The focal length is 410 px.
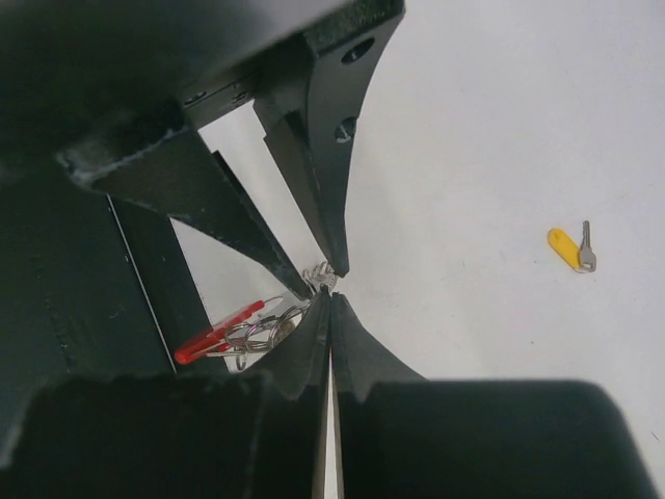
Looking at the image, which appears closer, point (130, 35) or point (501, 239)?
point (130, 35)

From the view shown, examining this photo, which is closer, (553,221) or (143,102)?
(143,102)

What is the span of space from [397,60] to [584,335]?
324mm

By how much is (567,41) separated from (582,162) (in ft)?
0.473

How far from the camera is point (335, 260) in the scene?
0.547ft

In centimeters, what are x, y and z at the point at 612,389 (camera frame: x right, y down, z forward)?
(27.0, 13.0, 38.9)

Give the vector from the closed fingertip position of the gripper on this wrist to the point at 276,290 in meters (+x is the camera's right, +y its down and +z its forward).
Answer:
(-0.045, 0.011, 0.179)

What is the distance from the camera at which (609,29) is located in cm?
46.9

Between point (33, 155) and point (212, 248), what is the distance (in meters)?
0.264

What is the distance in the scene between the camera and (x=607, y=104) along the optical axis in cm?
44.9

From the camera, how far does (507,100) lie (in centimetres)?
41.7

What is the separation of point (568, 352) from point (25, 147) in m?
0.436

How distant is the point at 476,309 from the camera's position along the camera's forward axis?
368 mm

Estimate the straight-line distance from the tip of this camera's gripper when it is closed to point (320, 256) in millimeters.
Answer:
192

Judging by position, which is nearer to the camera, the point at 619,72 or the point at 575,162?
the point at 575,162

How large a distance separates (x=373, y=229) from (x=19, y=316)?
0.897 ft

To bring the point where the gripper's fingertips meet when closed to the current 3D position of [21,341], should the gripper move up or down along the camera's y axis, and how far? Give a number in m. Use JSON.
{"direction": "down", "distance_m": 0.042}

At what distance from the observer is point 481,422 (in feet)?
0.102

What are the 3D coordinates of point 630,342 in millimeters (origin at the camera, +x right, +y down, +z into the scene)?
(298, 88, 403)

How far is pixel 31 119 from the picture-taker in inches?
2.38

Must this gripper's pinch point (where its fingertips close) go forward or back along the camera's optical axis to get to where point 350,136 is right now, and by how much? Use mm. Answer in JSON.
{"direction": "back", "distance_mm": 30}

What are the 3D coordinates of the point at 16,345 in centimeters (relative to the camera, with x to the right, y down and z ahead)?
(-21.8, 6.2, 27.5)

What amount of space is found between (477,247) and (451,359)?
106 millimetres

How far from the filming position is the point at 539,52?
0.439m

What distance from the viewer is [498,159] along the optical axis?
0.402 meters

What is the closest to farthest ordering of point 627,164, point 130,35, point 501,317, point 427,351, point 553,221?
point 130,35 < point 427,351 < point 501,317 < point 553,221 < point 627,164

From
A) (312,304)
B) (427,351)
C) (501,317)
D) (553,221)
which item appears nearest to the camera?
(312,304)
